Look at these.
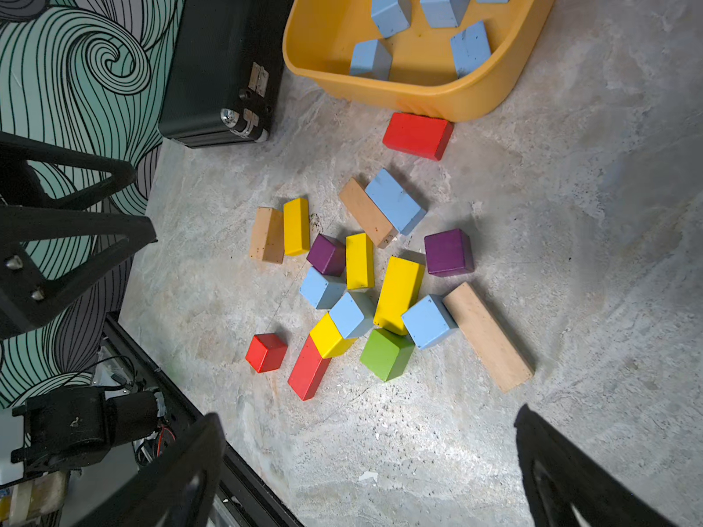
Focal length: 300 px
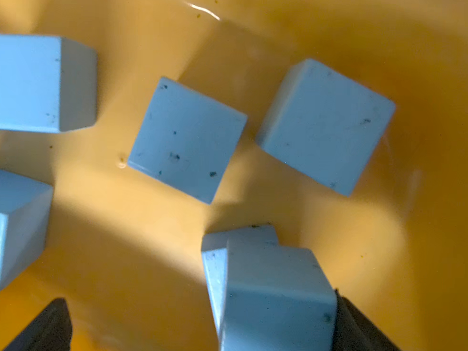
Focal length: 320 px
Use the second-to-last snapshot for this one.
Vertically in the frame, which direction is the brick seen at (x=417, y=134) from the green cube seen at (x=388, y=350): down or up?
up
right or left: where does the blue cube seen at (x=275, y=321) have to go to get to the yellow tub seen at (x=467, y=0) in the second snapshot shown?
right
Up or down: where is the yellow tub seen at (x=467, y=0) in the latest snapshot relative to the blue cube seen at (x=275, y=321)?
up
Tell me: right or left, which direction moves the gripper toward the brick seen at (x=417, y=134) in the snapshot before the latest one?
right
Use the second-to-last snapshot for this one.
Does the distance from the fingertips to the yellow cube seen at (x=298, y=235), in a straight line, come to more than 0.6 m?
no
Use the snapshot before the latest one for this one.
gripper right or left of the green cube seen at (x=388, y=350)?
left
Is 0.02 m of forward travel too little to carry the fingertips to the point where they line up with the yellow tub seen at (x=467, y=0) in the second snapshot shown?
no
